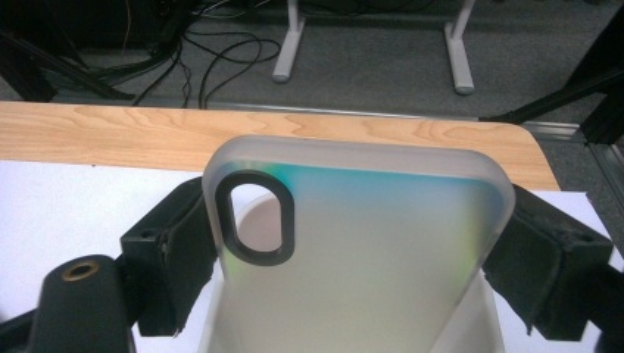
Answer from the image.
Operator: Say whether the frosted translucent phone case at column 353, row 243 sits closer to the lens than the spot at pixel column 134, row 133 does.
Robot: Yes
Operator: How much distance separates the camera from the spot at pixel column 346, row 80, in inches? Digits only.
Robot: 53.8
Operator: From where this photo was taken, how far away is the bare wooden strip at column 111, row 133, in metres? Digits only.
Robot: 0.326
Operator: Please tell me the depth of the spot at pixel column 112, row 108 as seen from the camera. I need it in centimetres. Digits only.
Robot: 34.9
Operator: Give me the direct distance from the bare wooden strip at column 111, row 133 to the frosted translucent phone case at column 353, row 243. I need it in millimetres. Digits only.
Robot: 335
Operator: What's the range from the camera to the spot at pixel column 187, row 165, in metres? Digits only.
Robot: 0.298
